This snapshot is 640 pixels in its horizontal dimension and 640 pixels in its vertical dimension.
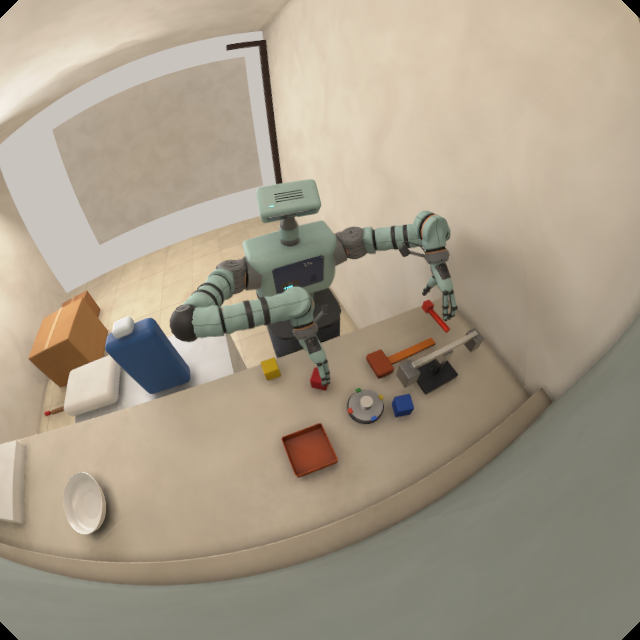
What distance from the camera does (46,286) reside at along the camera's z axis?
218.1 centimetres

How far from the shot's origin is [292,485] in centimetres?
60.8

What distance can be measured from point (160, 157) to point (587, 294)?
5.53 meters

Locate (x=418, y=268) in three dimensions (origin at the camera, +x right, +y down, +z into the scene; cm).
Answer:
(46.1, -24.1, 116.8)

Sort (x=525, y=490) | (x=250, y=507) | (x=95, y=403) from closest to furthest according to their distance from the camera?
(x=525, y=490) < (x=250, y=507) < (x=95, y=403)

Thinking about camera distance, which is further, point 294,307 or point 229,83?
point 229,83

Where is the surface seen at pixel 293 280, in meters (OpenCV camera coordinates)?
(-0.095, -0.142, 0.943)

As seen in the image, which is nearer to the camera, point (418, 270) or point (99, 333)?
point (418, 270)

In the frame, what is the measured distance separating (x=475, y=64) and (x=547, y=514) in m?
1.00

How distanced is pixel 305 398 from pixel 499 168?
0.92m

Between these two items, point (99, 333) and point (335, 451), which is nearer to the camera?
point (335, 451)

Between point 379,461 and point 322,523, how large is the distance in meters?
0.23

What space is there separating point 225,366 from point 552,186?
1.27 meters

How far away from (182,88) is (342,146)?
403.7 cm

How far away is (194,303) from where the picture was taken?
2.017ft

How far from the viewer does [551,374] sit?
23.73 inches

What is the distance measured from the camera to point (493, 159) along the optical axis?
0.57 m

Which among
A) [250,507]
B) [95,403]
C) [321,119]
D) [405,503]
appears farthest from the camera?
[321,119]

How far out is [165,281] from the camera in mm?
2864

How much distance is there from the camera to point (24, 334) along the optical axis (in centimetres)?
163.8

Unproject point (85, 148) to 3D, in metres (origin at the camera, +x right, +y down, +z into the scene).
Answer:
(-4.158, -3.041, 2.652)

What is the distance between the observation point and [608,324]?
0.38m

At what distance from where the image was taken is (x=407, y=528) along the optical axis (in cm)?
36.3
